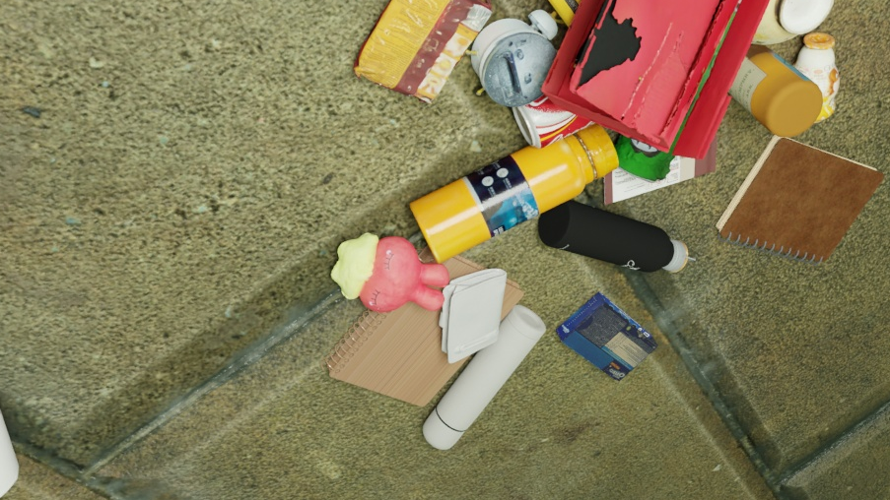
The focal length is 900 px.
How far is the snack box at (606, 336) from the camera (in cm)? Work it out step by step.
Edge pixels: (575, 311), (639, 364)
Real size across the line of sight ≈ 11.6 cm
Apparent size = √((639 − 575)² + (364 − 311)²) = 83 px
Depth = focal length × real size ÷ apparent size = 900 × 11.6 ÷ 83 = 125.8 cm
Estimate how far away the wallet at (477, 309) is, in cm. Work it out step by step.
Edge pixels: (476, 271), (465, 358)
Real size across the line of sight ≈ 10.6 cm
Apparent size = √((476 − 465)² + (358 − 271)²) = 88 px
Depth = focal length × real size ÷ apparent size = 900 × 10.6 ÷ 88 = 108.4 cm
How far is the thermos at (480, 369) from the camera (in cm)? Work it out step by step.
Edge pixels: (534, 313), (430, 444)
Real size across the line of sight ≈ 22.1 cm
Apparent size = √((534 − 430)² + (444 − 313)²) = 167 px
Depth = focal length × real size ÷ apparent size = 900 × 22.1 ÷ 167 = 119.1 cm
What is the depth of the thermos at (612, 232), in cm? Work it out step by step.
Edge pixels: (538, 217), (688, 258)
Real size across the line of sight ≈ 19.6 cm
Apparent size = √((688 − 538)² + (258 − 217)²) = 156 px
Depth = focal length × real size ÷ apparent size = 900 × 19.6 ÷ 156 = 113.1 cm
